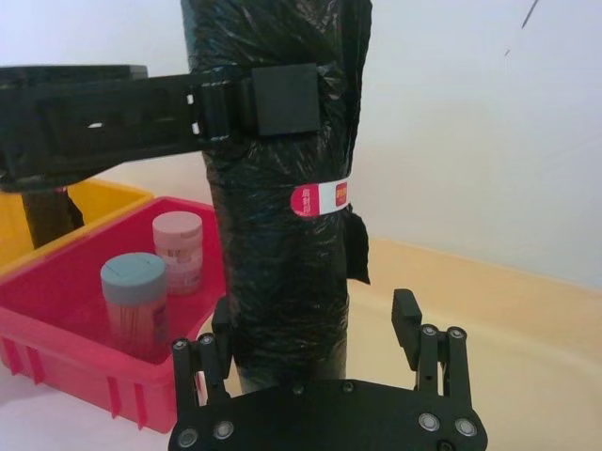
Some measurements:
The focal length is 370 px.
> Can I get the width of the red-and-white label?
10 millimetres
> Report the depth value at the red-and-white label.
115 millimetres
